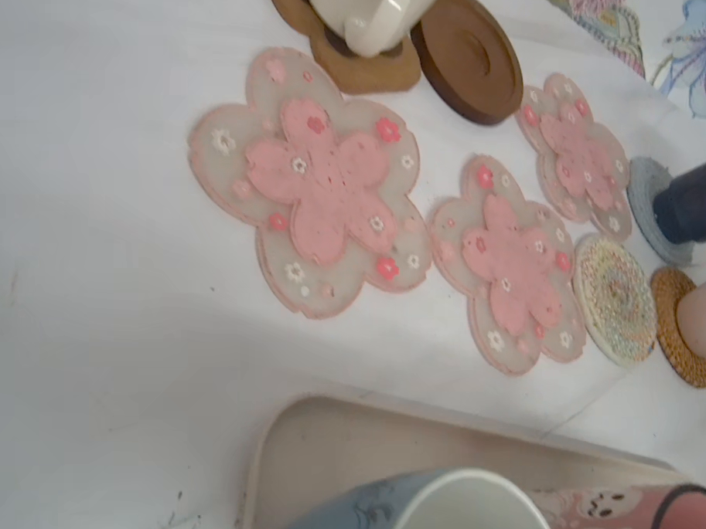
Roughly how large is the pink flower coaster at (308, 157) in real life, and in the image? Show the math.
True size ≈ 14.3 cm
Edges: (248, 73), (395, 291)
Apparent size = √((395 - 248)² + (291 - 73)²) = 263 px
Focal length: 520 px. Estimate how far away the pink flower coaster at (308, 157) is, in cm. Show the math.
Depth = focal length · true size / apparent size = 520 · 14.3 / 263 = 28.3 cm
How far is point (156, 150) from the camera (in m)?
0.255
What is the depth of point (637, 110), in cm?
55.9
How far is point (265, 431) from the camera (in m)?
0.234
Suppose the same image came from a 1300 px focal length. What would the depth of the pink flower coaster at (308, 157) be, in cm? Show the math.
Depth = focal length · true size / apparent size = 1300 · 14.3 / 263 = 70.7 cm
